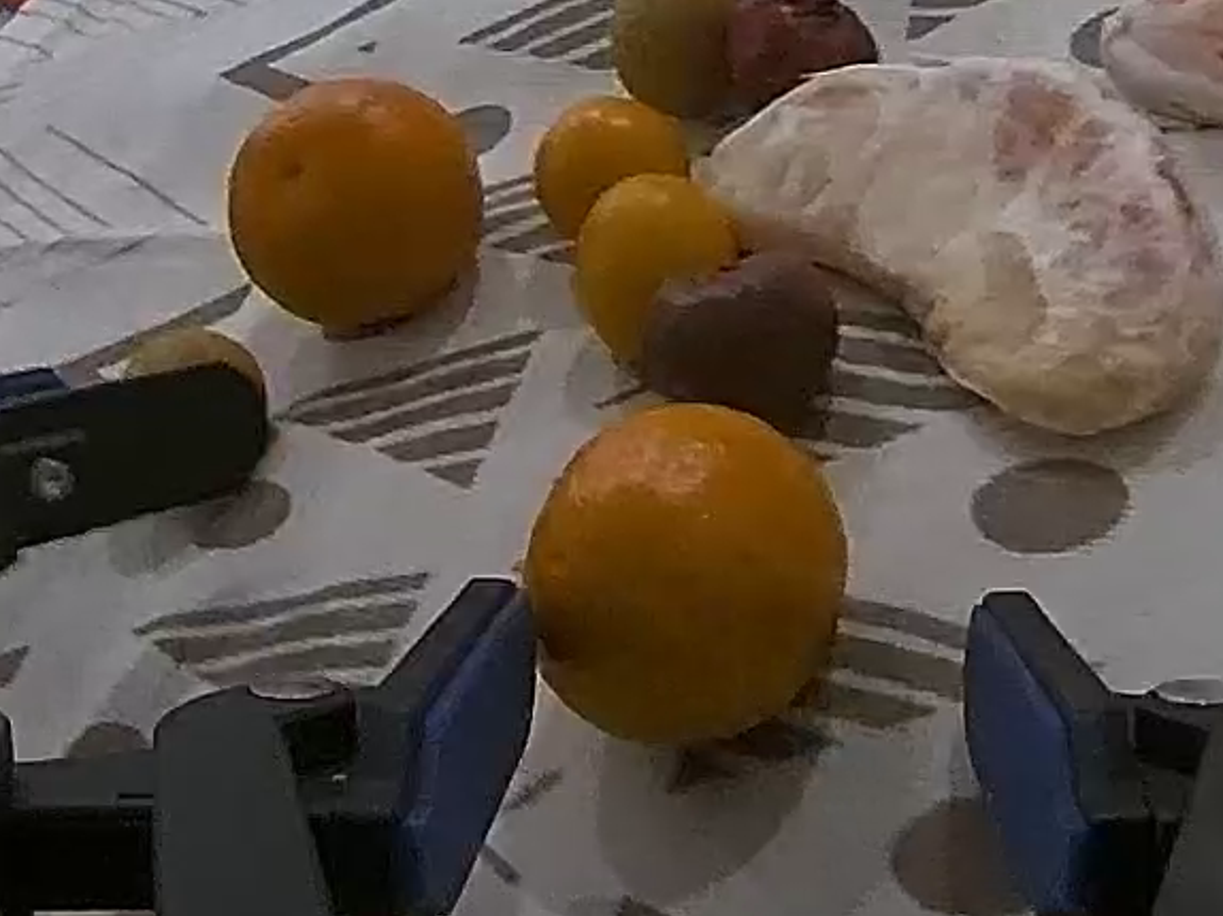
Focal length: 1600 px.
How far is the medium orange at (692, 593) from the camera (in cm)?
17.3
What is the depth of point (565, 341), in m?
0.24
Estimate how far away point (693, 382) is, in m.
0.21
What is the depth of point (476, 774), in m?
0.11
